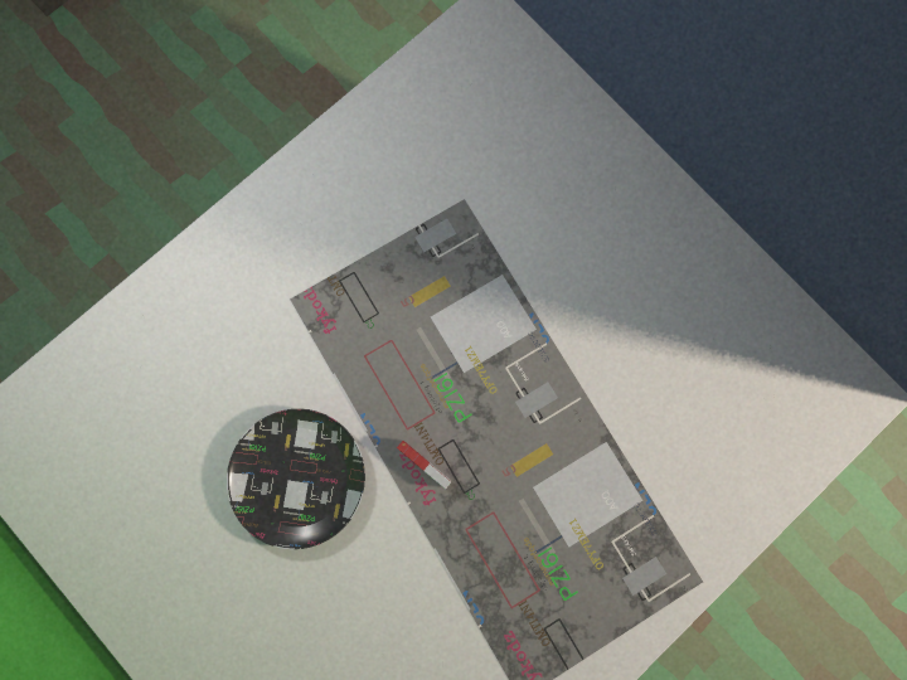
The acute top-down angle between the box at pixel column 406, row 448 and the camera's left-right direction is 40 deg.
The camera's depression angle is 82 deg.
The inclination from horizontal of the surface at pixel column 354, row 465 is 29 deg.
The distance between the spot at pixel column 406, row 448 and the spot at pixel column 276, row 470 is 7 in.
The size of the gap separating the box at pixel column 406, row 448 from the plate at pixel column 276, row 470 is 2 in.
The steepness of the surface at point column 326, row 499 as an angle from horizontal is 0 deg.
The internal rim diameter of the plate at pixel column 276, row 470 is 7 in.
